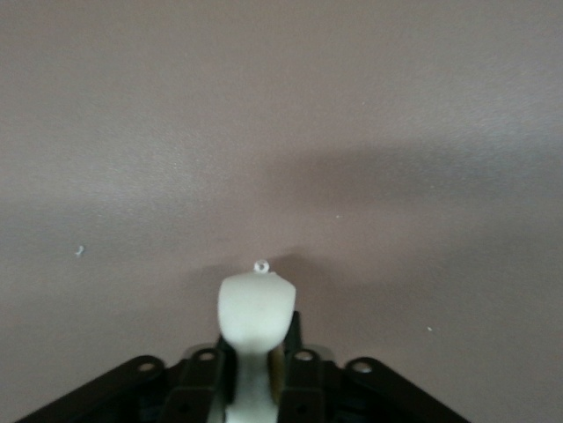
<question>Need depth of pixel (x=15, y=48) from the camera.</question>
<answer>6.9 in</answer>
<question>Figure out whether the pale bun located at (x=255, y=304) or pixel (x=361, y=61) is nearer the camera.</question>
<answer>The pale bun located at (x=255, y=304)</answer>
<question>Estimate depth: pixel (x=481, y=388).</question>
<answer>7.3 in</answer>
